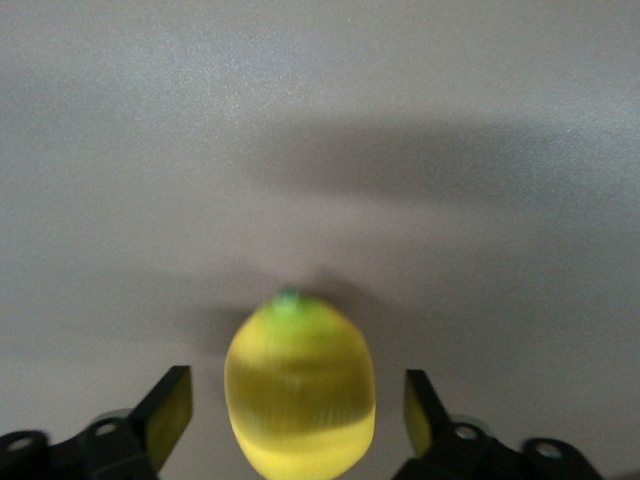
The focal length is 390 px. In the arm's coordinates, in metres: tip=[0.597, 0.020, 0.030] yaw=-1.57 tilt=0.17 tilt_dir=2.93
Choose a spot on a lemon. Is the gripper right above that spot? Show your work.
Lemon: pixel (300, 384)
Where the gripper would land: (298, 390)
Gap right in the picture ~ 0.004 m
Gap up in the picture ~ 0.022 m
Picture right, in the arm's axes = (cos(yaw), sin(yaw)) = (cos(-1.57), sin(-1.57)) = (0.001, -1.000)
Picture up, in the arm's axes = (-sin(yaw), cos(yaw)) = (1.000, 0.001)
Move = gap right * picture right + gap up * picture up = 0.004 * (0.001, -1.000) + 0.022 * (1.000, 0.001) = (0.022, -0.004) m
Goal = tip + move = (0.597, 0.020) + (0.022, -0.004) = (0.619, 0.016) m
Length of the move = sqrt(0.022**2 + (-0.004)**2) = 0.022 m
Lined up (within 0.02 m)? 0.022 >= 0.02, so no
